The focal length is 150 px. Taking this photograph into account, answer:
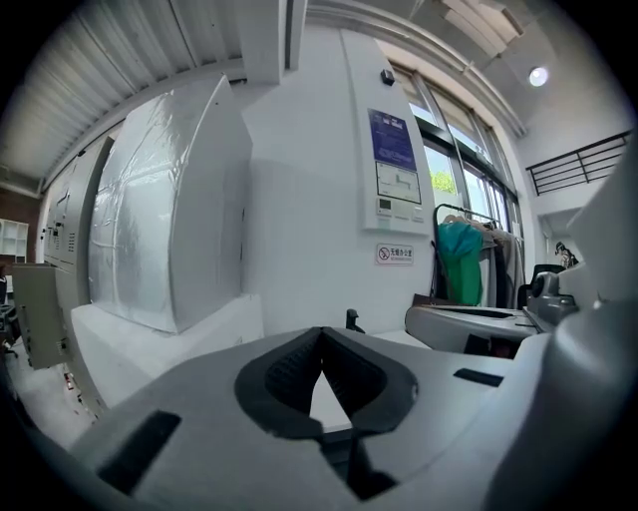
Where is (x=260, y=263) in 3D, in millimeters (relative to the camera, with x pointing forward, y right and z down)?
(636, -258, 40)

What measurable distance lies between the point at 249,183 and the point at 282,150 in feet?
0.805

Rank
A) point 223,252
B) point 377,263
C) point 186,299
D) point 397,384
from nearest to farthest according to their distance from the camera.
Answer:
1. point 397,384
2. point 186,299
3. point 223,252
4. point 377,263

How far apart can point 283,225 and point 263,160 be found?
359mm

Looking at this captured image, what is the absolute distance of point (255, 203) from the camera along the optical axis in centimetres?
64.2

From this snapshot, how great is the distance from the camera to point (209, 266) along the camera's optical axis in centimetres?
34.2

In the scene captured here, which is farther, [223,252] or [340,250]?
[340,250]

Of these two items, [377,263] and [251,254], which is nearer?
[251,254]

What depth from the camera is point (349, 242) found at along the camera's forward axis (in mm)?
713

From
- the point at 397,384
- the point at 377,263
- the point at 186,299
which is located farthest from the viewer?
the point at 377,263

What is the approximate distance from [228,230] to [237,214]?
9.7 cm

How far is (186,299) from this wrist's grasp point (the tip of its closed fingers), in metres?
0.317

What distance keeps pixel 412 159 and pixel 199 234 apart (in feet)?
3.696

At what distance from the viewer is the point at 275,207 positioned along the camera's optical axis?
65.8 cm

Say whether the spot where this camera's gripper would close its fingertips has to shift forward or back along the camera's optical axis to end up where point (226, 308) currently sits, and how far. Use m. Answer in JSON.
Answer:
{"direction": "forward", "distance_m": 0.290}

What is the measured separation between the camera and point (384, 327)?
72.8 centimetres

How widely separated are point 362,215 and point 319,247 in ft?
0.904

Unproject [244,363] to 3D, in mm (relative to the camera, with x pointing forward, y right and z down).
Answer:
(57, -35, 51)

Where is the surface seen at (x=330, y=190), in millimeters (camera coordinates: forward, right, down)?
(706, 54, -319)

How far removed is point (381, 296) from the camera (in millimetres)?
731

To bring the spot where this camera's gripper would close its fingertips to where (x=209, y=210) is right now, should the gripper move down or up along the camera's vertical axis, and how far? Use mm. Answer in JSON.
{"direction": "up", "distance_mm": 168}

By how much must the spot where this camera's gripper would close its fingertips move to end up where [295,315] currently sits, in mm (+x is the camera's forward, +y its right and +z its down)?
(543, -116, 225)

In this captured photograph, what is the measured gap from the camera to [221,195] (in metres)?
0.382

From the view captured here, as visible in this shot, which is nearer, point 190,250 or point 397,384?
point 397,384

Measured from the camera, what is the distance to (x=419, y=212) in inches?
29.43

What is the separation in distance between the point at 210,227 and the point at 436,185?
186.1 cm

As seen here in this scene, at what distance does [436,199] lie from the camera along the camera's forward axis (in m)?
1.198
